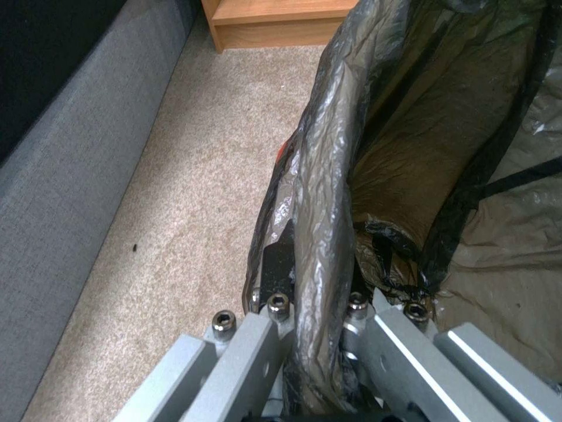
Q1. What's the distance to the spot at [90, 133] from the camera position?
a: 34.2 in b: 21.5 in
A1. b

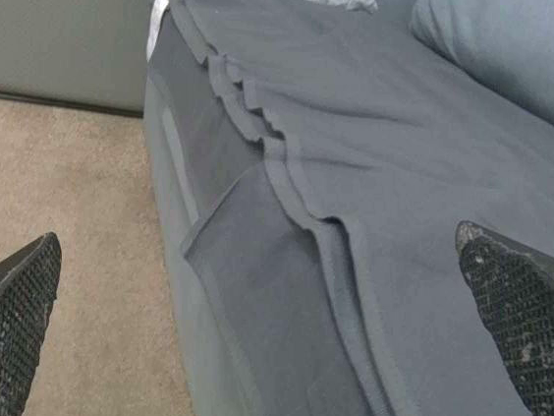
Q2. What's the distance to the spot at [216, 68] from the camera position?
a: 52.8 in b: 16.8 in c: 93.4 in d: 29.8 in
A2. b

